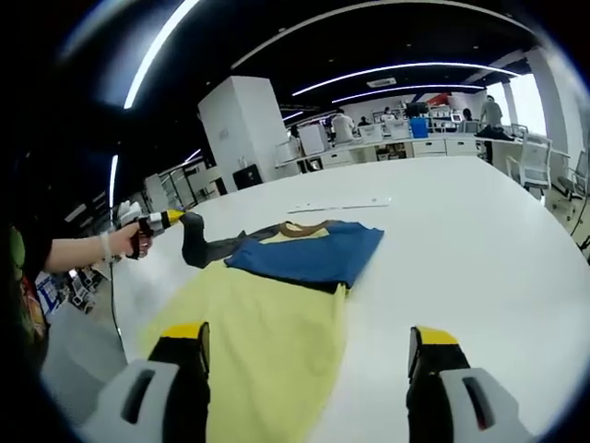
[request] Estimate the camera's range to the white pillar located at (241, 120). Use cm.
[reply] 239.5 cm
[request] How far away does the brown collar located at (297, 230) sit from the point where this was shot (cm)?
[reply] 42.4 cm
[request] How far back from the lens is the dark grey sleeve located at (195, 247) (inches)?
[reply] 17.7 in
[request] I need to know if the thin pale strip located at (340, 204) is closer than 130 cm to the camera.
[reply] Yes
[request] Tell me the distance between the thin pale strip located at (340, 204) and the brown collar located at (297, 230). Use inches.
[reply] 6.3 in
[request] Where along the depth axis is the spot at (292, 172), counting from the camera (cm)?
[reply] 302.9 cm
